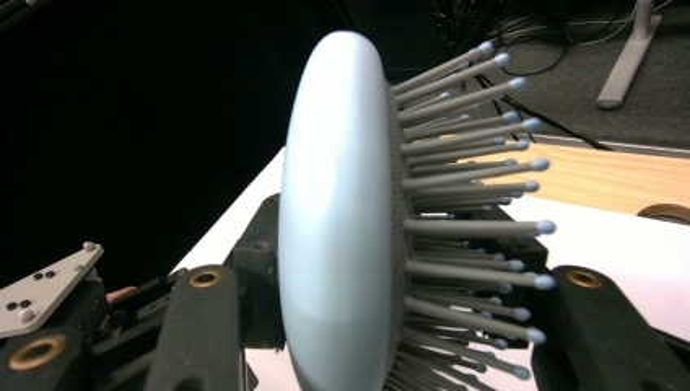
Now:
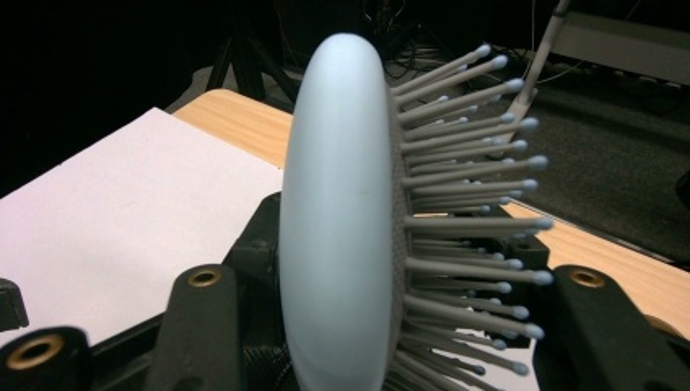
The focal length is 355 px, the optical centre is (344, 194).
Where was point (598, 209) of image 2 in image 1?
out of view
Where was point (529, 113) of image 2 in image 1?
[654, 45]
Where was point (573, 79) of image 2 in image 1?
out of view
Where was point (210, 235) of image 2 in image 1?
hidden
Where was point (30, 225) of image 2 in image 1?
[235, 229]
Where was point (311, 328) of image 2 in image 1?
moved
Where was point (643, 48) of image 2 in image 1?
out of view
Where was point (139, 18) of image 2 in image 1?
[263, 87]
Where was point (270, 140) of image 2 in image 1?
hidden
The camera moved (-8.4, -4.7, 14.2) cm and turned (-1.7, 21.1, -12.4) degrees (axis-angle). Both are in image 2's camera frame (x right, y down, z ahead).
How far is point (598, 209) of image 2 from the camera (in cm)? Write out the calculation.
Same point in image 1: out of view, so can't triangulate
Depth ≈ 114.1 cm
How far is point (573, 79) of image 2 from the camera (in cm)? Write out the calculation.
Same point in image 1: out of view, so can't triangulate
Depth ≈ 162.6 cm
